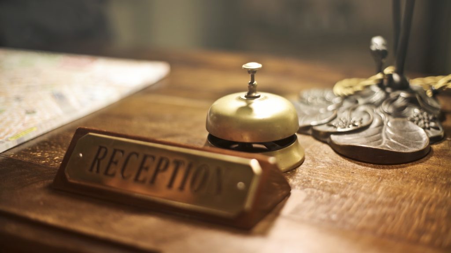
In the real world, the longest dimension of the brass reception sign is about eighteen centimetres.
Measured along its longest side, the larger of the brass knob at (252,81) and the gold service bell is the gold service bell.
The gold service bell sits fifty-one centimetres from the camera.
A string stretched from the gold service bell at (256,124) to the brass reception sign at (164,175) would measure nine centimetres.
